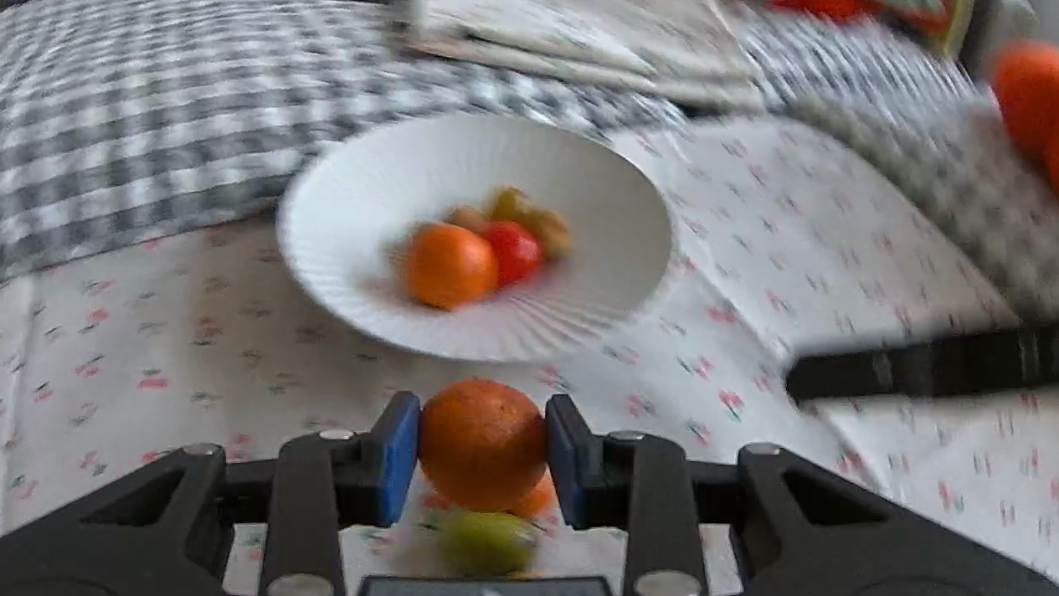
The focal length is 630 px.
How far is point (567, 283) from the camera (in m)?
0.34
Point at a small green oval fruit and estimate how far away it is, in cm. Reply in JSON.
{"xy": [484, 546], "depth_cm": 21.4}
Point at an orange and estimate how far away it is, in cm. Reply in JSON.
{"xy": [480, 436], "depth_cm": 13.7}
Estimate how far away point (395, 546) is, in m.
0.23
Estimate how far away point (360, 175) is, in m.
0.37
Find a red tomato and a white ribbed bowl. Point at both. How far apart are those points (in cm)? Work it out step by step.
Red tomato: at (516, 251), depth ≈ 33.0 cm
White ribbed bowl: at (345, 217), depth ≈ 35.0 cm
Difference in the image plane ≈ 9.8 cm
Depth difference = 35.0 − 33.0 = 2.0 cm
Total distance = √(difference in the image plane² + depth difference²) = √(9.8² + 2.0²) = 10.0 cm
